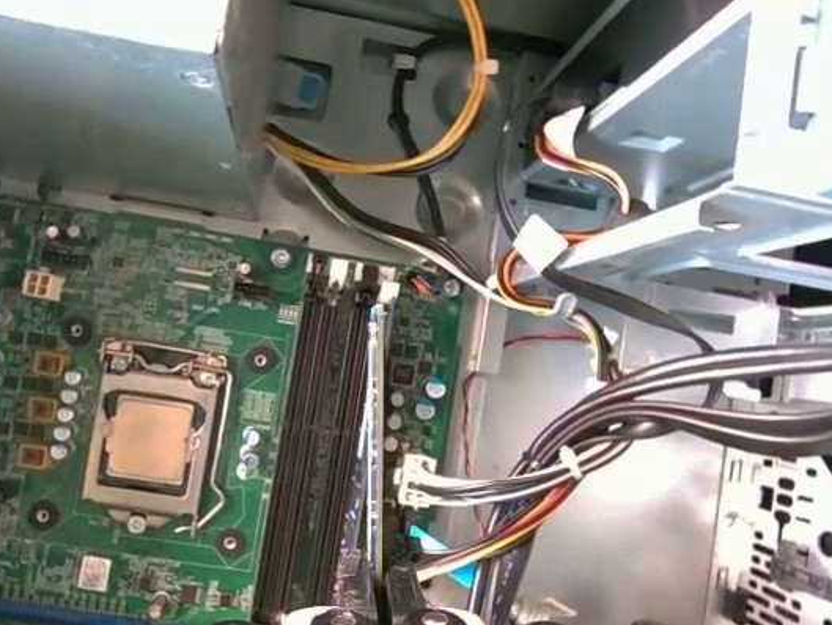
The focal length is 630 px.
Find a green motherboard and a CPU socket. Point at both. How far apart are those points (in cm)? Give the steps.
Green motherboard: at (46, 340), depth ≈ 25.2 cm
CPU socket: at (164, 395), depth ≈ 25.1 cm
Gap across the image ≈ 5.4 cm
Depth gap = 25.2 - 25.1 = 0.1 cm
Distance = √(gap across the image² + depth gap²) = √(5.4² + 0.1²) = 5.4 cm
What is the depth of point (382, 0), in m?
0.264
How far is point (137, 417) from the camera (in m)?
0.249
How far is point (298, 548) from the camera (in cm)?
25.2
